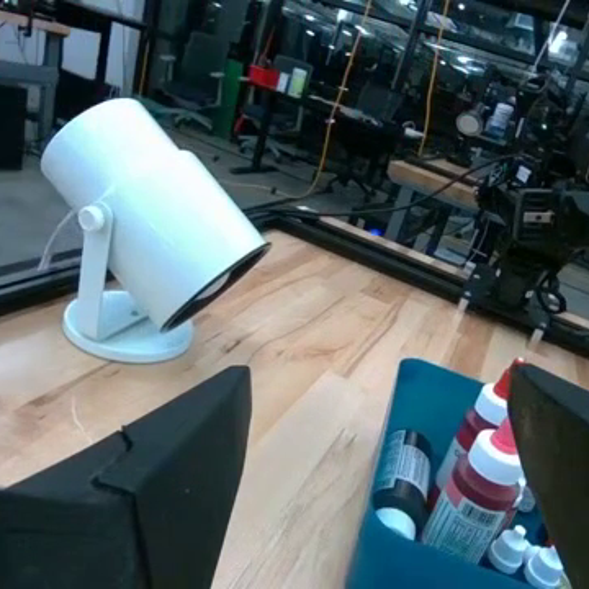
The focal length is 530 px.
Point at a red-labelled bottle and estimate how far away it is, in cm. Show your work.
Pixel: (472, 516)
Edges: (451, 474), (512, 506)
Apparent span = √((512 - 451)² + (506 - 474)²) = 69 px
Real span ≈ 3.5 cm
Distance from the camera = focal length × real span / apparent span = 530 × 3.5 / 69 = 26.9 cm
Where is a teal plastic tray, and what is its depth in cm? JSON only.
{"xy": [436, 393], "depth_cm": 40.6}
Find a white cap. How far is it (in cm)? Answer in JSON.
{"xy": [508, 547], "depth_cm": 29.5}
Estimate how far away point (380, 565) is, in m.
0.260
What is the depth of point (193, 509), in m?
0.077
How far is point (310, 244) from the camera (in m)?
0.831
